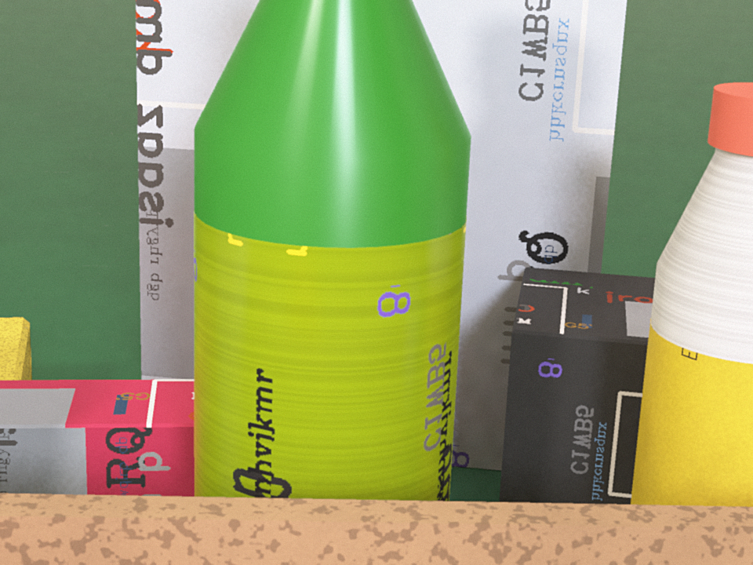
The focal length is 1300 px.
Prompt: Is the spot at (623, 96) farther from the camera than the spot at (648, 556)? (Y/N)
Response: Y

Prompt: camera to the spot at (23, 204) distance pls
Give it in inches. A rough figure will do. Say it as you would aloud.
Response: Thirty inches

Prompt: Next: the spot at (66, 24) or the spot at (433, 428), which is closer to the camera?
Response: The spot at (433, 428)

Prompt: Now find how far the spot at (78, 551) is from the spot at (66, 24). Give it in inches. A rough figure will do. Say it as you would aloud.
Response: Fifty-nine inches

